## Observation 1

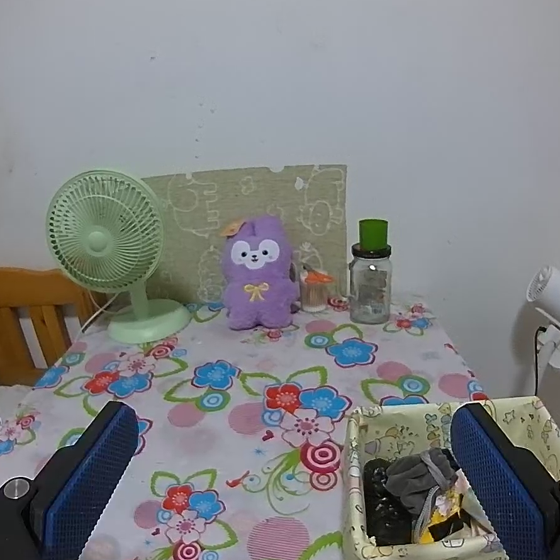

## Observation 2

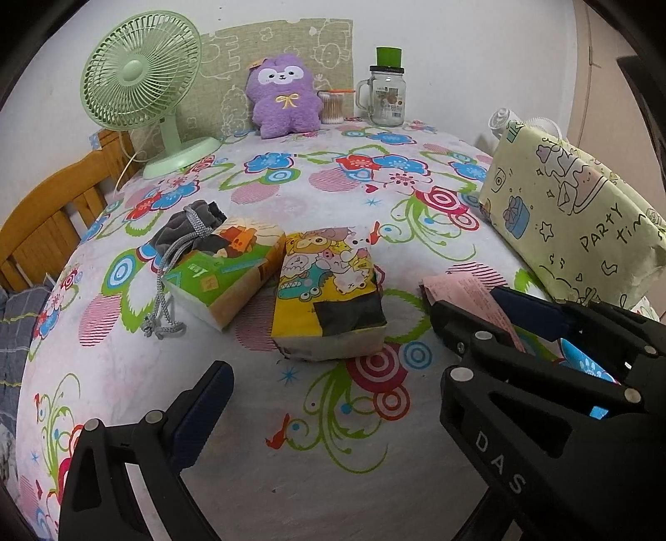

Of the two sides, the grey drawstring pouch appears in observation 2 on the left.
